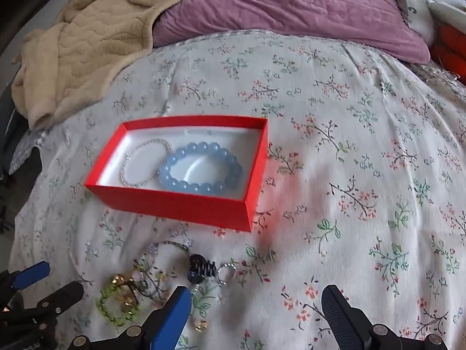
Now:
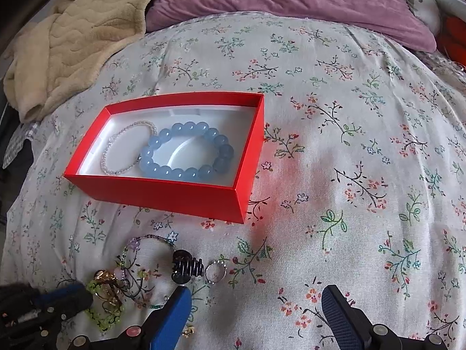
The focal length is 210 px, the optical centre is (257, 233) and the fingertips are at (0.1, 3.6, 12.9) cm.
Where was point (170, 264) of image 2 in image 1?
[186, 266]
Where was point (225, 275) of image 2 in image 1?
[235, 276]
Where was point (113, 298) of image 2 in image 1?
[129, 298]
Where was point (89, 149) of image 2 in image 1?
[108, 162]
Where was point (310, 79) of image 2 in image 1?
[309, 99]
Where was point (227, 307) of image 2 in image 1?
[237, 303]
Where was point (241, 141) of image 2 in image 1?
[248, 160]
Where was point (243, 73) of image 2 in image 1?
[247, 93]
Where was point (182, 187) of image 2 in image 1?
[197, 199]
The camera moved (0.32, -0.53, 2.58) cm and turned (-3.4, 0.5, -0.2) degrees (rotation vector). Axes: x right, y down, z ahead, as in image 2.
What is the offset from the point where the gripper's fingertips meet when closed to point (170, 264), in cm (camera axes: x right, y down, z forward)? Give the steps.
In image 1: (186, 266)
Lens distortion: too large to triangulate
Estimated depth ≈ 15.6 cm
Right of the camera ≈ -6.9 cm
Down from the camera ≈ 2.4 cm
Offset = (right, down, depth) - fingertips = (-6.9, 2.4, 15.6) - (0.1, 3.6, 12.9) = (-7.0, -1.2, 2.7) cm
If I closed now, would that point be between the fingertips? no
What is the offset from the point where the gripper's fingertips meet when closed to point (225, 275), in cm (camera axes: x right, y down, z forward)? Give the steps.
In image 1: (235, 276)
Lens distortion: small
Corrected for the turn = (235, 276) rotated by (3.4, -0.5, 0.2) degrees = (233, 263)
Shift in y = 263 - 275 = -12 px
Pixels from centre = 263 - 233 = 30 px
Depth = (focal length * move down - pixels from centre * move ahead) / shift = (210 * (-0.53) - 30 * 2.58) / (-12) = (-111.3 - 77.4) / (-12) = -188.7 / (-12) = 15.7 cm
Right of the camera = (x - centre x) * depth / focal length = (225 - 257) * 15.7 / 210 = -2.4 cm
Down from the camera = (y - centre y) * depth / focal length = (275 - 233) * 15.7 / 210 = 3.1 cm
Offset = (right, down, depth) - fingertips = (-2.4, 3.1, 15.7) - (0.1, 3.6, 12.9) = (-2.5, -0.5, 2.8) cm
If I closed now, would that point be between the fingertips? no
